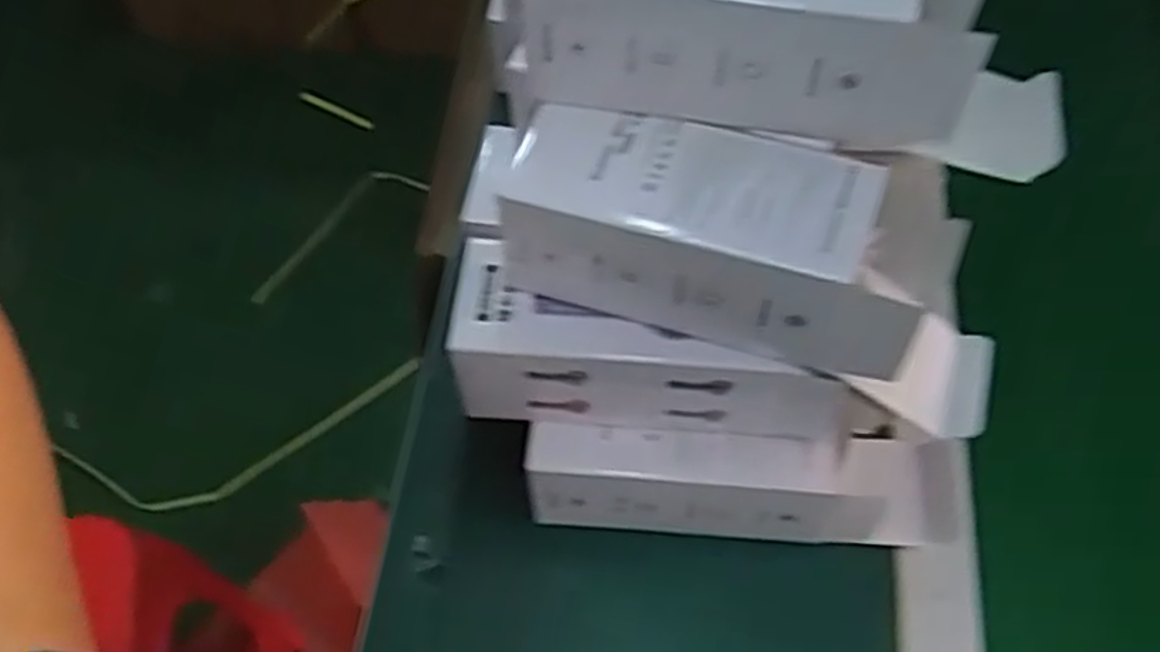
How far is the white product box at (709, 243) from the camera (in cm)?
47.2
